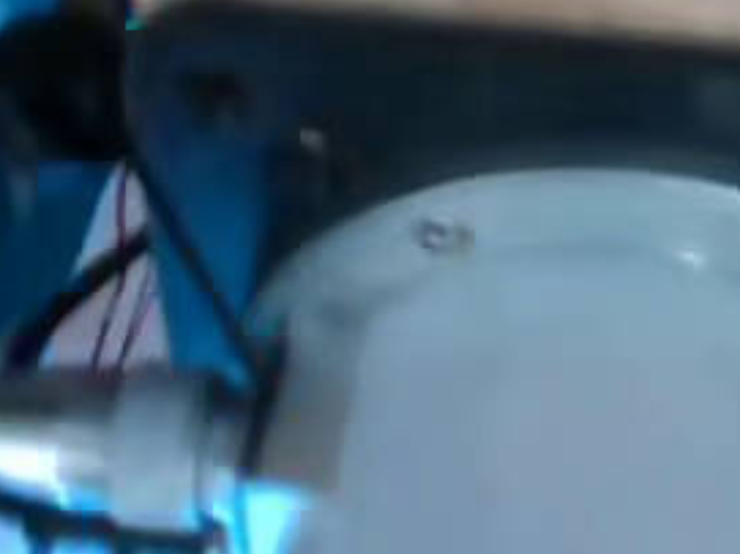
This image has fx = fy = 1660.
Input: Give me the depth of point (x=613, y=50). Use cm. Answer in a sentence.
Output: Along the camera's viewing axis, point (x=613, y=50) is 23.2cm out.
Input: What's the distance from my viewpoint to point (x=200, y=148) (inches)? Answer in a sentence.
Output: Measured from the camera, point (x=200, y=148) is 10.1in away.
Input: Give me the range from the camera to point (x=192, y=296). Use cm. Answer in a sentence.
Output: The camera is separated from point (x=192, y=296) by 27.4cm.
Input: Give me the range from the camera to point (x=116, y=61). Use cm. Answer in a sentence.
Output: From the lens, point (x=116, y=61) is about 25.8cm away.
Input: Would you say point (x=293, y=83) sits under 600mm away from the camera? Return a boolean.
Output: true
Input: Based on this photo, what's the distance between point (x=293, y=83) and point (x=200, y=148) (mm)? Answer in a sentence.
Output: distance from point (x=293, y=83) to point (x=200, y=148) is roughly 21mm
